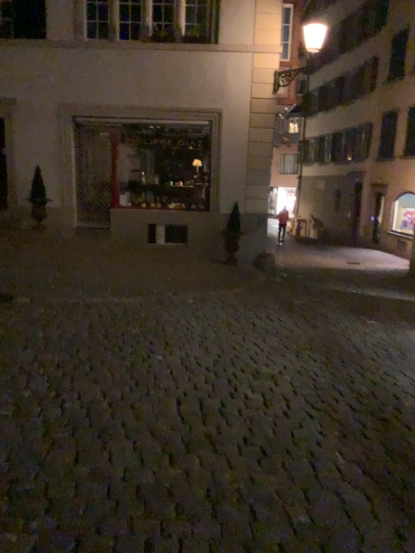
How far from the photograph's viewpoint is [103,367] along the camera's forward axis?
3.63 m

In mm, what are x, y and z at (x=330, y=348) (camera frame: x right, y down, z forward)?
(1268, 791, 4688)

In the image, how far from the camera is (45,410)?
2.83 metres

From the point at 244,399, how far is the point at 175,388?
20.2 inches

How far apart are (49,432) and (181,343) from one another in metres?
1.97

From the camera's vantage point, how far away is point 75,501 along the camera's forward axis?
2027 millimetres

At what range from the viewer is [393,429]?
9.98 feet

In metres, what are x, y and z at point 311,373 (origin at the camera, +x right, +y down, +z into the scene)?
(0.90, 0.89, 3.93)

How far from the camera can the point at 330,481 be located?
239 cm

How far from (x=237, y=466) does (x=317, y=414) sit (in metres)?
0.94

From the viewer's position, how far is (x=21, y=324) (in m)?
4.51

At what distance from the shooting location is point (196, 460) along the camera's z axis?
96.7 inches

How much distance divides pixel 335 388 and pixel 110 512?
221 centimetres

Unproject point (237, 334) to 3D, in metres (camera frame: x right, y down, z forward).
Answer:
(0.33, 0.68, 4.87)

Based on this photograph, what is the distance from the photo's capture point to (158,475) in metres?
2.28

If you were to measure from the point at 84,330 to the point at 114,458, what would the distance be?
7.46 ft

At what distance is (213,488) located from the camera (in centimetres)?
222
